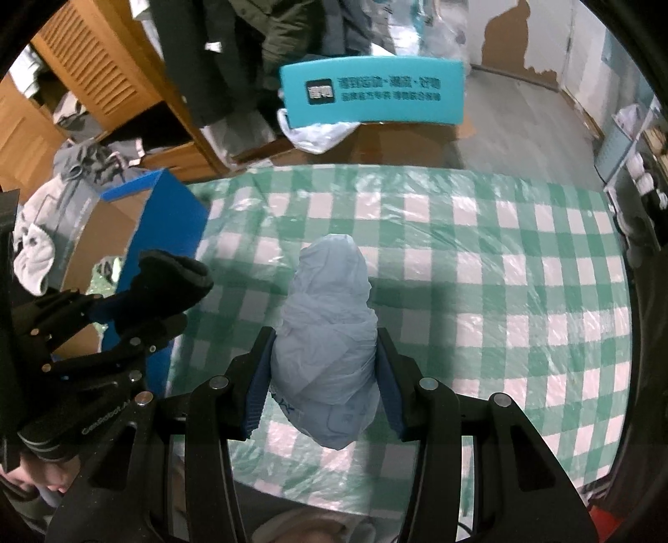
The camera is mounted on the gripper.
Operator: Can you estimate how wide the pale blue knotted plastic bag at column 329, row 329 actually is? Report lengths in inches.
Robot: roughly 1.7 inches
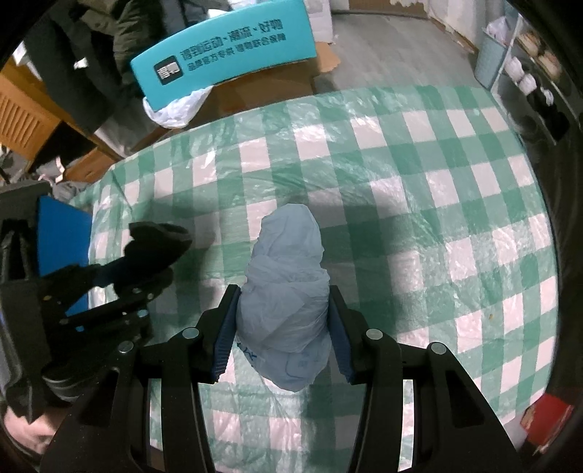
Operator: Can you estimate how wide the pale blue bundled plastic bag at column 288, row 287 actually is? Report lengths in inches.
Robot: roughly 1.7 inches
